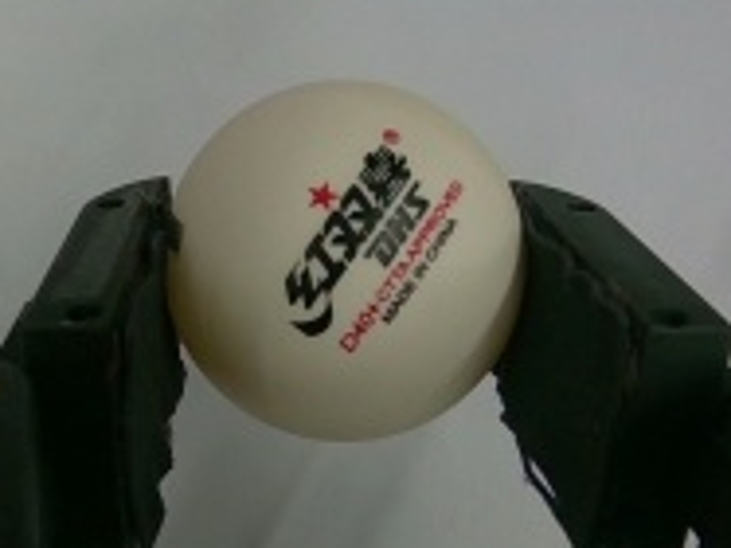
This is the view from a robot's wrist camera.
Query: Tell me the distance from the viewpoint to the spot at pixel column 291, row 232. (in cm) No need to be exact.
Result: 7 centimetres.
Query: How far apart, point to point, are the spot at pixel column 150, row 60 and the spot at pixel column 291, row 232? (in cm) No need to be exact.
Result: 12 centimetres.
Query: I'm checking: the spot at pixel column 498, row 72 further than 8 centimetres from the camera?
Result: Yes.
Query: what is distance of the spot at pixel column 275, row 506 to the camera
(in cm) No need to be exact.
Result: 15 centimetres.
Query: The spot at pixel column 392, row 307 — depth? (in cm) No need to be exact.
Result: 7 centimetres.
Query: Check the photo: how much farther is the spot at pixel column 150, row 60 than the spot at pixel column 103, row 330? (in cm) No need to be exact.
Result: 11 centimetres.
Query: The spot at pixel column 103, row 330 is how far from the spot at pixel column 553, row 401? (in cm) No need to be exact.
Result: 4 centimetres.
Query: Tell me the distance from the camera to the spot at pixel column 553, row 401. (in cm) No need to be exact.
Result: 8 centimetres.
